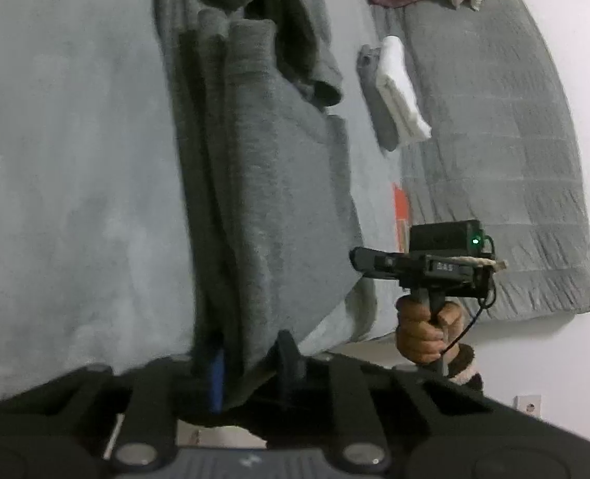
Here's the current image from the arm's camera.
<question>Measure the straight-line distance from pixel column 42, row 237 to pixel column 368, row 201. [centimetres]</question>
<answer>Around 52.4 cm, point to point.</answer>
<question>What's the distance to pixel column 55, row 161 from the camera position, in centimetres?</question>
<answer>9.2 cm or so.</answer>
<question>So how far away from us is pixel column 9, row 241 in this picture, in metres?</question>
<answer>I'd say 0.077 m.</answer>
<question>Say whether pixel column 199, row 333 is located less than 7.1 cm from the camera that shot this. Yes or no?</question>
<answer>No.</answer>
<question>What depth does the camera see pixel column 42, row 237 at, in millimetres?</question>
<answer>About 86 mm.</answer>
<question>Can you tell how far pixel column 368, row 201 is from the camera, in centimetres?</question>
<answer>Estimated at 57.7 cm.</answer>
